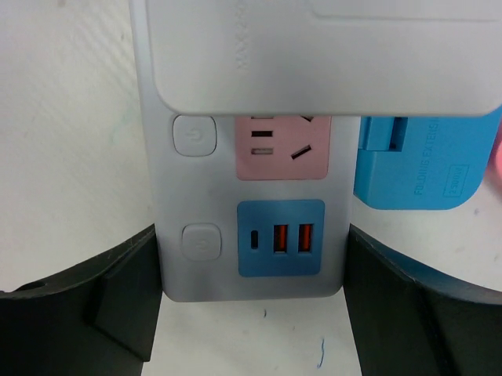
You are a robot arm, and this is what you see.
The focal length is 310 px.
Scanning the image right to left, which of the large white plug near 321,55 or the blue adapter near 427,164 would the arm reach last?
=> The large white plug
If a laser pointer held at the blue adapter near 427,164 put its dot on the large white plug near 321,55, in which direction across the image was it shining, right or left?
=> Left
